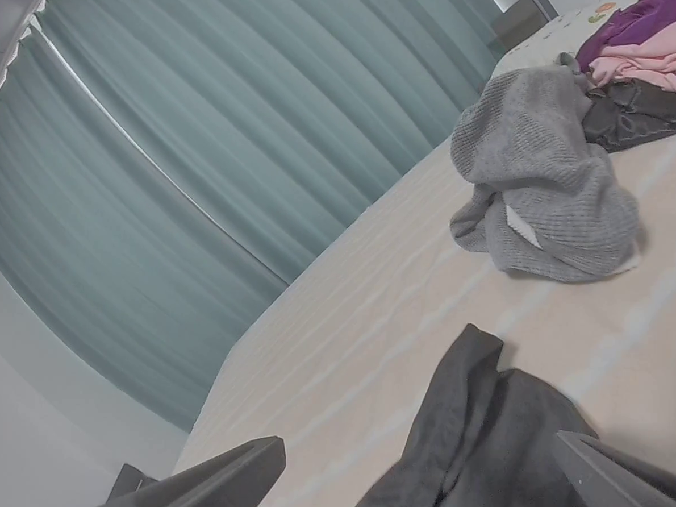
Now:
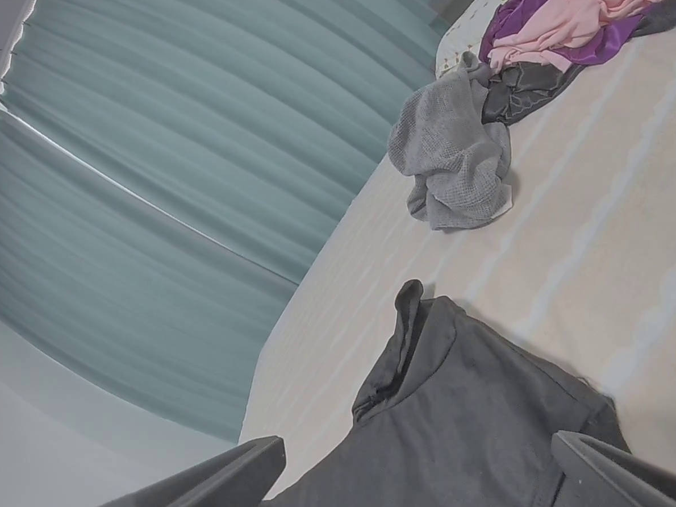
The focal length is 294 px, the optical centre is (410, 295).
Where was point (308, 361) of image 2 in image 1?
[276, 391]
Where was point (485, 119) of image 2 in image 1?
[586, 136]
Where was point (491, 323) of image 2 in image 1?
hidden
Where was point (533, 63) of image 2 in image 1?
[653, 85]
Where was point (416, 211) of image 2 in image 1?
[461, 236]
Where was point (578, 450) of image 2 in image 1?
on the gripper
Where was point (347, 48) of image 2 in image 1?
[398, 48]
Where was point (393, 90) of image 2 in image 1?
[436, 103]
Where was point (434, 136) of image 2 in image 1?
[540, 130]
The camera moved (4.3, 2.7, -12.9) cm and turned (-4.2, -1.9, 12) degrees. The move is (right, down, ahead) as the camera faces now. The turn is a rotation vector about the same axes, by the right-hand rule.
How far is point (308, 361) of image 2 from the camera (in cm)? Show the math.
In image 1: (276, 391)
Lens distortion: too large to triangulate
Estimated depth ≈ 59.2 cm
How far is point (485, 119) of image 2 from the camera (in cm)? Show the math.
In image 1: (586, 136)
Lens distortion: too large to triangulate
Estimated depth ≈ 36.6 cm
